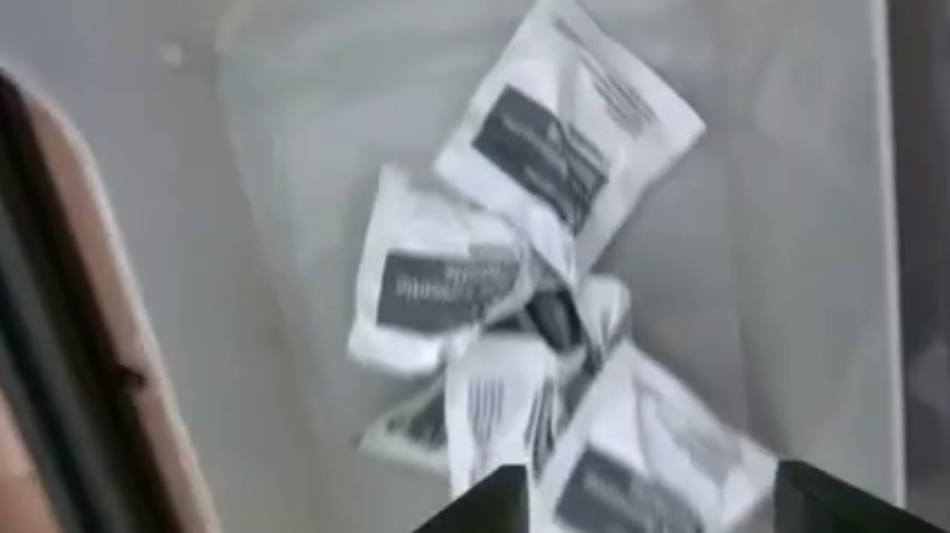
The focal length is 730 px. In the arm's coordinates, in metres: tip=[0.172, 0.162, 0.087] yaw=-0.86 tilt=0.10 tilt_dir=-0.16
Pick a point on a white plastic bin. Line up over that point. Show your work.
White plastic bin: at (243, 72)
Spot straight below the gripper: (597, 353)
Gap right in the picture ≈ -0.085 m
Gap up in the picture ≈ 0.068 m
Picture right, in the arm's axes = (cos(yaw), sin(yaw)) = (cos(-0.86), sin(-0.86)) = (0.652, -0.758)
Picture up, in the arm's axes = (-sin(yaw), cos(yaw)) = (0.758, 0.652)
Move = gap right * picture right + gap up * picture up = -0.085 * (0.652, -0.758) + 0.068 * (0.758, 0.652) = (-0.004, 0.109) m
Goal = tip + move = (0.172, 0.162) + (-0.004, 0.109) = (0.168, 0.271) m
Length of the move = sqrt((-0.004)^2 + 0.109^2) = 0.109 m
Lined up before moving (within 0.02 m)? 0.109 >= 0.02, so no
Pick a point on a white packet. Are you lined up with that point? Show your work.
White packet: at (576, 128)
Spot straight below the gripper: (597, 353)
Gap right in the picture ≈ -0.003 m
Gap up in the picture ≈ 0.054 m
Picture right, in the arm's axes = (cos(yaw), sin(yaw)) = (cos(-0.86), sin(-0.86)) = (0.652, -0.758)
Picture up, in the arm's axes = (-sin(yaw), cos(yaw)) = (0.758, 0.652)
Move = gap right * picture right + gap up * picture up = -0.003 * (0.652, -0.758) + 0.054 * (0.758, 0.652) = (0.039, 0.037) m
Goal = tip + move = (0.172, 0.162) + (0.039, 0.037) = (0.211, 0.199) m
Length of the move = sqrt(0.039^2 + 0.037^2) = 0.054 m
Lined up (within 0.02 m)? 0.054 >= 0.02, so no
